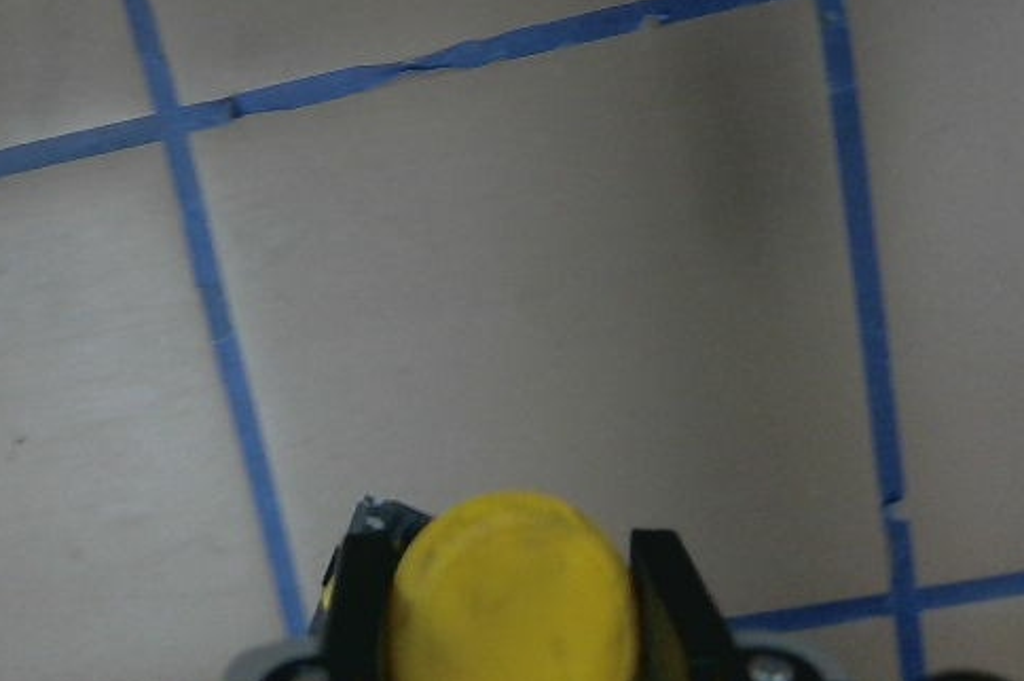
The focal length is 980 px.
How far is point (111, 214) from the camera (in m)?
0.376
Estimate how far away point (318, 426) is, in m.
0.386
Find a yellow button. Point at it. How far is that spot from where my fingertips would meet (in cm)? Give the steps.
Where the fingertips would meet: pixel (508, 591), depth ~ 16.0 cm
Yellow button: pixel (513, 616), depth ~ 13.7 cm
Ahead = object depth - fingertip depth = 13.7 - 16.0 = -2.3 cm
Right of the fingertips ~ -0.1 cm
Down from the fingertips ~ -0.5 cm
Total distance = sqrt(ahead**2 + right**2 + down**2) = sqrt((-2.3)**2 + (-0.1)**2 + (-0.5)**2) = 2.4 cm
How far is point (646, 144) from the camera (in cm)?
35.3
